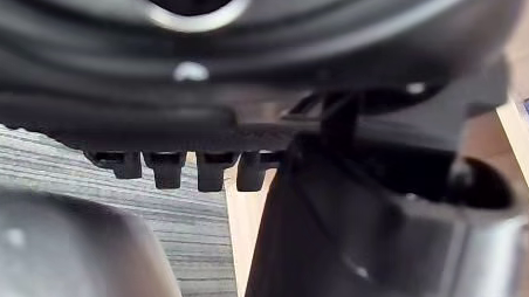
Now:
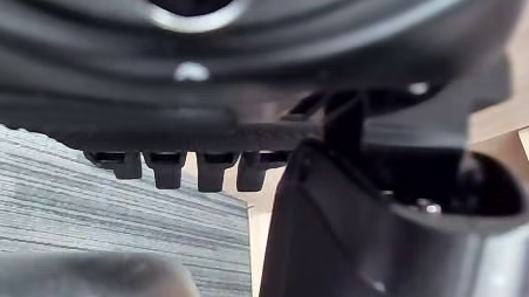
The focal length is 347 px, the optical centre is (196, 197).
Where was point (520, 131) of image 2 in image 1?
hidden
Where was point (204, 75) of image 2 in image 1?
on the gripper
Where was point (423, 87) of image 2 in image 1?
on the gripper
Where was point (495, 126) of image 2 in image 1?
hidden
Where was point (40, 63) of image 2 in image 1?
on the gripper
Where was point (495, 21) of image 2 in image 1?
on the gripper
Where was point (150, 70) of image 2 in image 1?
on the gripper
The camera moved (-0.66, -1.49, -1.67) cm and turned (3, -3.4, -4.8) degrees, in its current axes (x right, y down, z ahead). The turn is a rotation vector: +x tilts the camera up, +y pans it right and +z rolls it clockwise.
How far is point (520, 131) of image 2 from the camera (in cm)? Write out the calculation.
Match in image 1: hidden, so can't triangulate
Depth: about 39.7 cm
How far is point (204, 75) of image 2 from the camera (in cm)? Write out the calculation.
Match in image 1: it moves with the camera, so can't triangulate
Depth: about 5.0 cm
